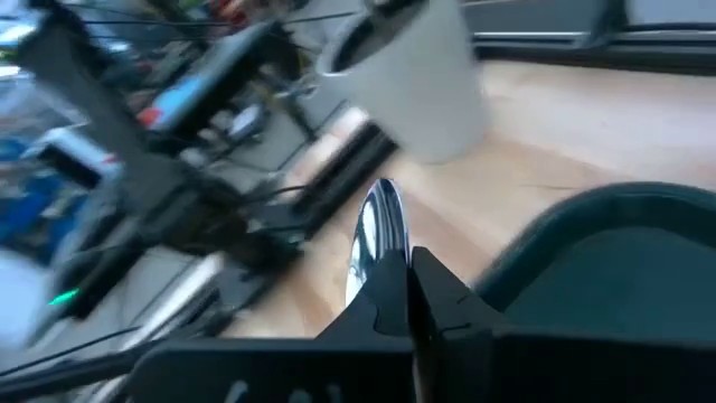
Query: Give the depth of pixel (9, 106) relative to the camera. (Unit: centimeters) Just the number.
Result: 253.3
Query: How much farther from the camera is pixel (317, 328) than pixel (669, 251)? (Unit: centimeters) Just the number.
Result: 13.7
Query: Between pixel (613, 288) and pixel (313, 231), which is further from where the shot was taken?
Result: pixel (313, 231)
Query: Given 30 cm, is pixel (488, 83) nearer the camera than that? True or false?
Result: false
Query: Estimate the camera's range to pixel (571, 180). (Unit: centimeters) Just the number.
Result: 26.4
